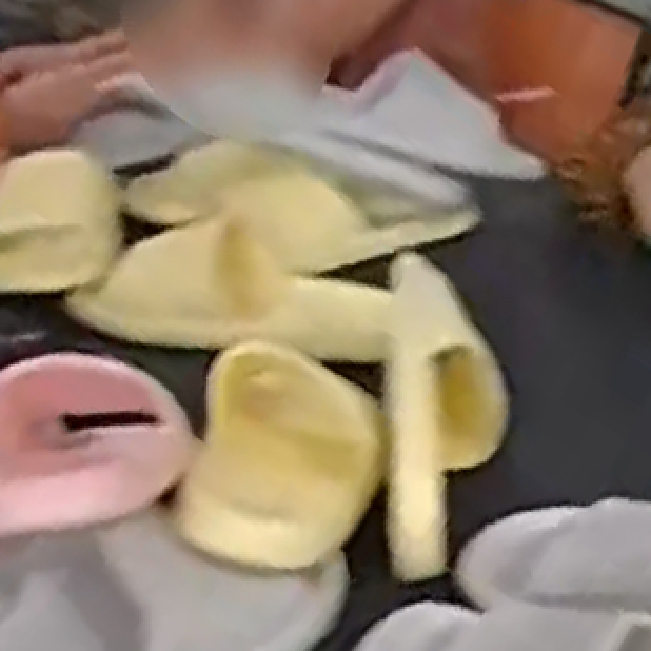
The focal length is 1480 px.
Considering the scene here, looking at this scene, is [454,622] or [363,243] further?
[363,243]

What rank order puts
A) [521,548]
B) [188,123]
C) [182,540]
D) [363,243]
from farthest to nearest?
[188,123]
[363,243]
[521,548]
[182,540]

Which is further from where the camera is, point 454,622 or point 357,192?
point 357,192

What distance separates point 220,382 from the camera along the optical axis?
2.846 ft

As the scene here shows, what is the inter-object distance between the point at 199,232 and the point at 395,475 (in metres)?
0.398

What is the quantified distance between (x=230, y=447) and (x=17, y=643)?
0.657 ft

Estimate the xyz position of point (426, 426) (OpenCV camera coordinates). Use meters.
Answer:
(0.055, 0.055, 0.805)

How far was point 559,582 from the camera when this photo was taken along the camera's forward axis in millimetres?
718

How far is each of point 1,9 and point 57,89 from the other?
47.8 centimetres

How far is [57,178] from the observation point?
4.001 ft

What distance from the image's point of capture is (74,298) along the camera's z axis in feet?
3.677

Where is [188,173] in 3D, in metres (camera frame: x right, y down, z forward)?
(-0.124, -0.138, 1.374)

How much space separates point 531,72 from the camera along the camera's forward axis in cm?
202.0

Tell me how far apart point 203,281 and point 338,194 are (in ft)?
0.692

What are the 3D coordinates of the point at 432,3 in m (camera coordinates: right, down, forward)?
(0.144, -0.427, 1.985)

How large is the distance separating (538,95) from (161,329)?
104.2 cm

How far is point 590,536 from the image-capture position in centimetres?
74.5

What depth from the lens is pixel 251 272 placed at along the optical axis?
1116 millimetres

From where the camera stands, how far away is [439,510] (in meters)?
0.785

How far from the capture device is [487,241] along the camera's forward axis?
1.316 m

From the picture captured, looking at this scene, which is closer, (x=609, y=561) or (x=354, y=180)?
(x=609, y=561)

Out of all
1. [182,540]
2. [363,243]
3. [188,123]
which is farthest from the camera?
[188,123]

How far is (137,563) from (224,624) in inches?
1.92
